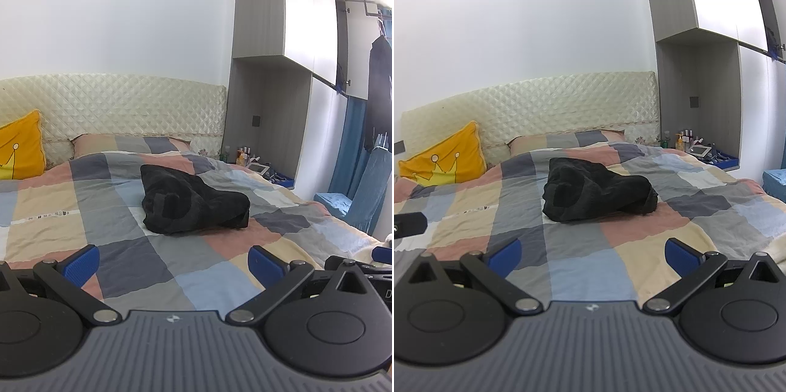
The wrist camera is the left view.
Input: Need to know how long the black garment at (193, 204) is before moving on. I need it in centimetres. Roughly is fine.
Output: around 35 centimetres
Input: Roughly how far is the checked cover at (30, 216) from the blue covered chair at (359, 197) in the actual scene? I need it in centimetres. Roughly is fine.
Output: I get 188 centimetres.
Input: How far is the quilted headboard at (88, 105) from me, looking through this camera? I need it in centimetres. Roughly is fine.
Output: I'd say 121 centimetres.
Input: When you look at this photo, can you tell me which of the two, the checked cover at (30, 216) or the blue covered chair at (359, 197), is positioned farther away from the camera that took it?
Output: The blue covered chair is the farther one.
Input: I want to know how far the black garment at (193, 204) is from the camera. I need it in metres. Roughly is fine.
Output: The camera is 0.69 metres from the black garment at (193, 204).
